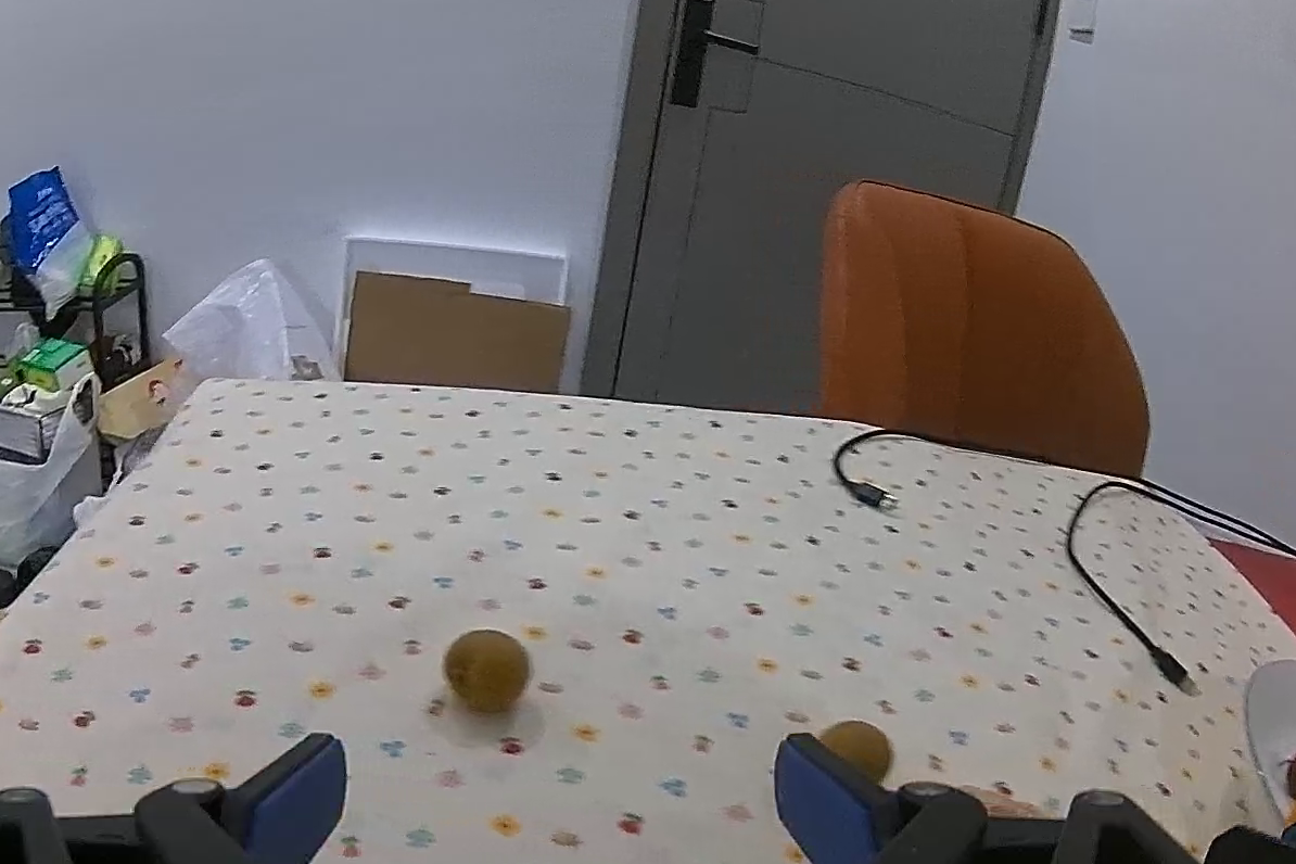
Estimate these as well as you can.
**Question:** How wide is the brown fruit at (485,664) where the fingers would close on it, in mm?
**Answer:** Approximately 27 millimetres.

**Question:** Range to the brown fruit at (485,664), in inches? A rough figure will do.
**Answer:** It's about 10 inches away.

